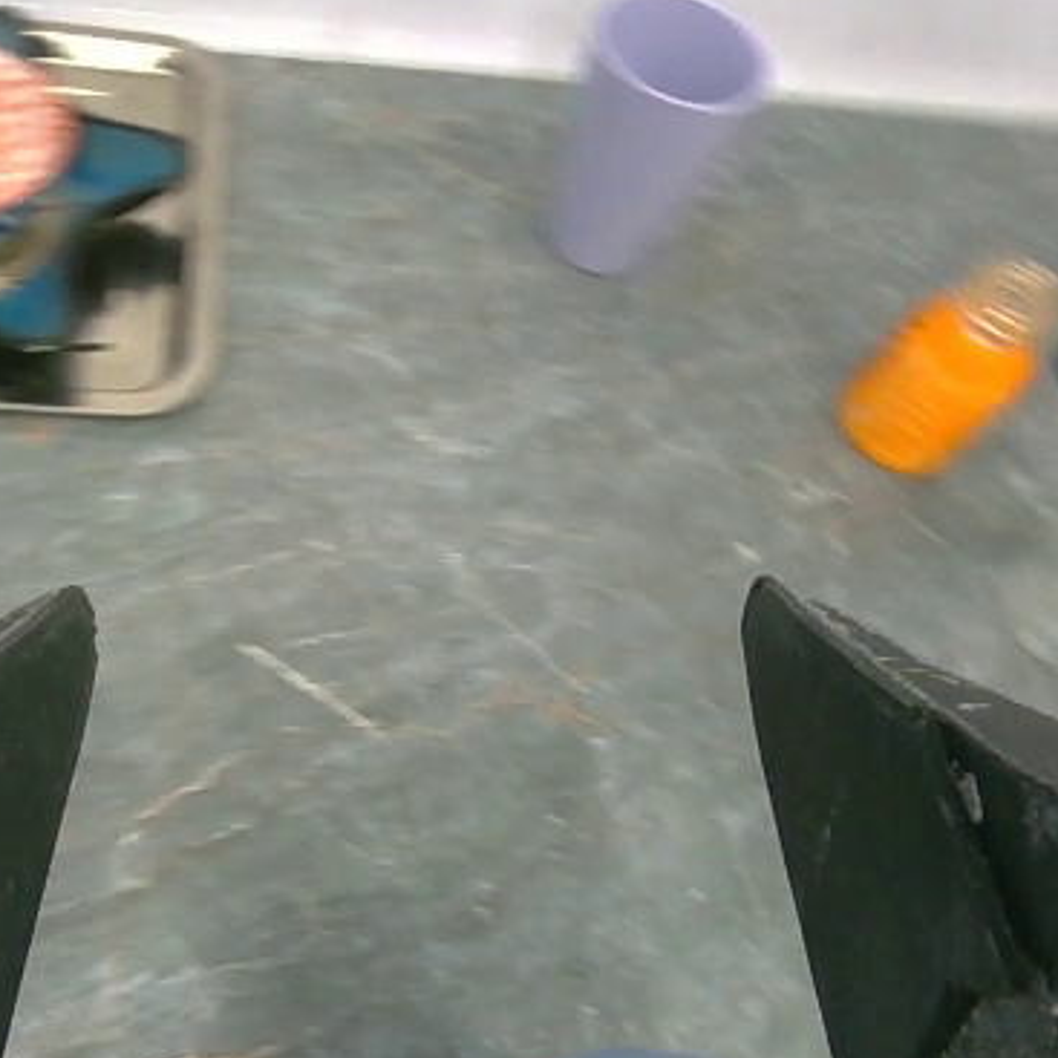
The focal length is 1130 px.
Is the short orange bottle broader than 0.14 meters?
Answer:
nope
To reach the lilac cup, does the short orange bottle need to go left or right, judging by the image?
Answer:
left
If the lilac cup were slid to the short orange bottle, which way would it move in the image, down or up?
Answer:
down
